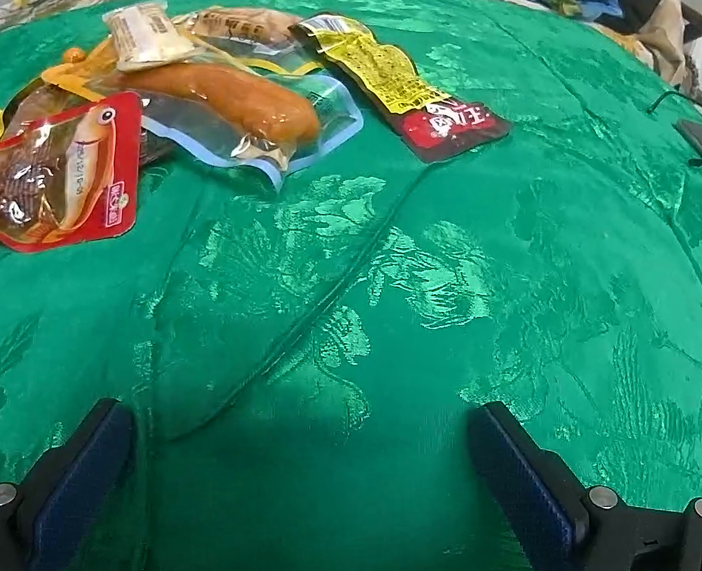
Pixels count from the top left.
**Depth to the red fish pack at (47, 174), please.
(A) 149 millimetres
(B) 223 millimetres
(C) 99 millimetres**
A

**is the long yellow-and-red strip pack at (405, 85) further away than 440 millimetres from cam
(A) No
(B) Yes**
A

**How far is the spot at (140, 222) from me, looking through this camera?
(A) 1447 millimetres
(B) 685 millimetres
(C) 154 millimetres
(D) 324 millimetres**
C

**depth check: the green tablecloth at (301, 258) vs the spot at (197, 445), which is farther
(A) the spot at (197, 445)
(B) the green tablecloth at (301, 258)**
B

**Of the spot at (581, 62) and the spot at (414, 147), which has the smaller depth?
(A) the spot at (581, 62)
(B) the spot at (414, 147)**
B

